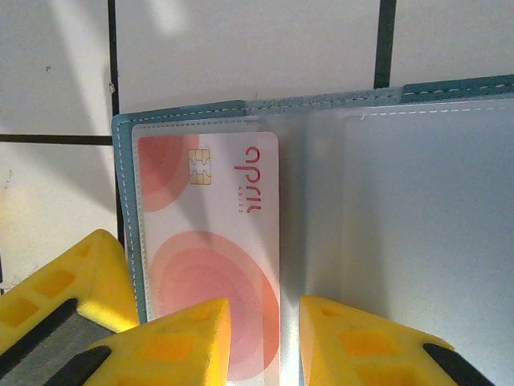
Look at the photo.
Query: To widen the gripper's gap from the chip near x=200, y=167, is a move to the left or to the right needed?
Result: Right
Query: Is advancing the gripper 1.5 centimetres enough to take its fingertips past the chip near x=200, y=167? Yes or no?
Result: No
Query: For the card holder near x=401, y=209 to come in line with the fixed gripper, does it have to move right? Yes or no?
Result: No
